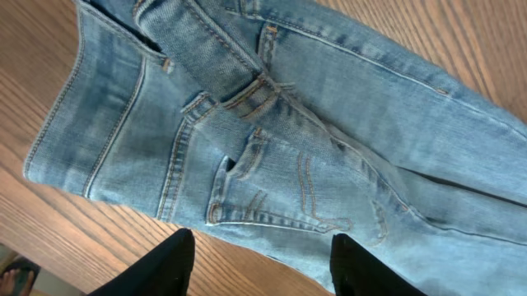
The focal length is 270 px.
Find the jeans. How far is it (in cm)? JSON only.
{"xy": [249, 120], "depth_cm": 18.6}
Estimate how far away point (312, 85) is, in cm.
20.2
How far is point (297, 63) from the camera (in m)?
0.20
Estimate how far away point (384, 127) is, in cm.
22.0
